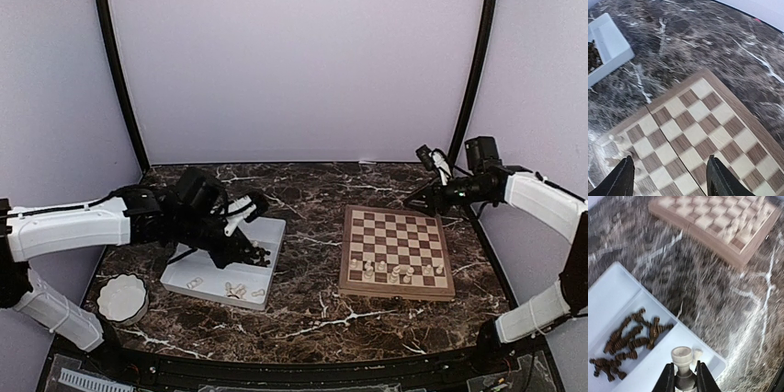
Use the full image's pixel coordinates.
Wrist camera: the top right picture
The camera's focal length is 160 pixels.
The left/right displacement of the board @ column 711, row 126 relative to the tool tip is 3 inches to the right.
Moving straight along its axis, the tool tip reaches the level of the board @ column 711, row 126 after 5 inches.
